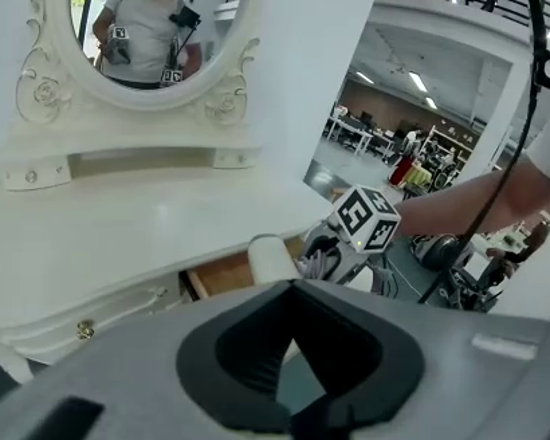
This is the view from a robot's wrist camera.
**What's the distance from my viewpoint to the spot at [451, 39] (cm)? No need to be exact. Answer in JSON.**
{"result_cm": 144}

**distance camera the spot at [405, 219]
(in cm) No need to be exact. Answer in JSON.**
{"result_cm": 32}

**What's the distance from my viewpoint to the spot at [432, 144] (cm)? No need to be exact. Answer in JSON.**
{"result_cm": 404}

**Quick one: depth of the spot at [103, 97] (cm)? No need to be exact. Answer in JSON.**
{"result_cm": 36}

